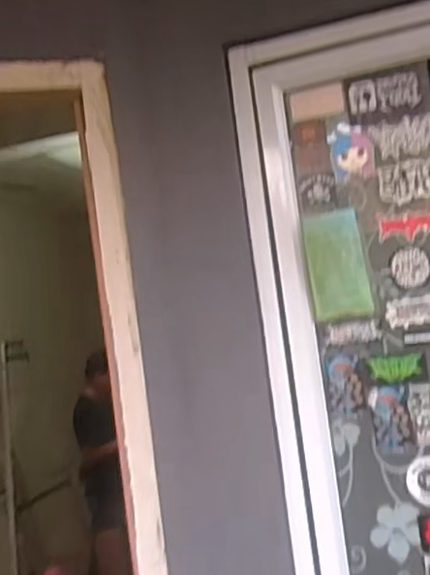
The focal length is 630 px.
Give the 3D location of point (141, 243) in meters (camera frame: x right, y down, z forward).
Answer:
(-0.122, -0.074, 1.066)

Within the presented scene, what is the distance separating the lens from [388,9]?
1.000 meters

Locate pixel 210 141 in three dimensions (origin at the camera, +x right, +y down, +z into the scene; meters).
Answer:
(-0.006, -0.245, 1.051)

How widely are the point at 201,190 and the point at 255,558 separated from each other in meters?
0.602

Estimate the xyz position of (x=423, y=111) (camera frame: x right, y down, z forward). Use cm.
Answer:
(32.6, -27.4, 95.2)

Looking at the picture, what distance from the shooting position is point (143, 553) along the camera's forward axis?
1.028m

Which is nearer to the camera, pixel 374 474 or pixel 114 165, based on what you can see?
pixel 374 474

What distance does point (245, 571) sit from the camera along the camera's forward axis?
1.001m

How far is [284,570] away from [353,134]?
703 mm

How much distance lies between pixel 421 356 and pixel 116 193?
567mm

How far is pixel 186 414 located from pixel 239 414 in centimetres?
9.0

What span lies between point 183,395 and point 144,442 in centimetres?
9.8

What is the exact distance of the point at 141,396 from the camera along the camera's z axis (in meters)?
1.049

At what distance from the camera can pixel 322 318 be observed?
999 millimetres

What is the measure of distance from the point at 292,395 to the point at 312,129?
1.421 feet

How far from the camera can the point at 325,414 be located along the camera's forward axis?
0.993 meters

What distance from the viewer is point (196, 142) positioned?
1.055 meters

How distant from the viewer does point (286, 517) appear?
3.253 ft

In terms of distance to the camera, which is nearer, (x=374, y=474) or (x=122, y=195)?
(x=374, y=474)

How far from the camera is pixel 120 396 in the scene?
1046 millimetres
